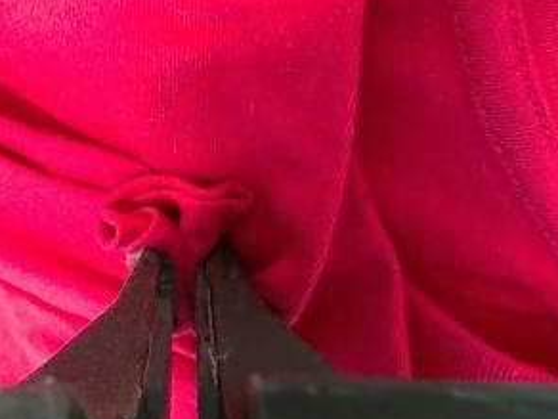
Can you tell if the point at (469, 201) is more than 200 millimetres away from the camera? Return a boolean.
False
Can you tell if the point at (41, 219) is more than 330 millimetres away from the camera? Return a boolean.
False
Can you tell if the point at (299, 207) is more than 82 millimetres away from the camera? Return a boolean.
True
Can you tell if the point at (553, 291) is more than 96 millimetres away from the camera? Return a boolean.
True
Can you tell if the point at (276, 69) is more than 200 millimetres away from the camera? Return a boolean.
False
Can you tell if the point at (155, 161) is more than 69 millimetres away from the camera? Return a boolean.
True
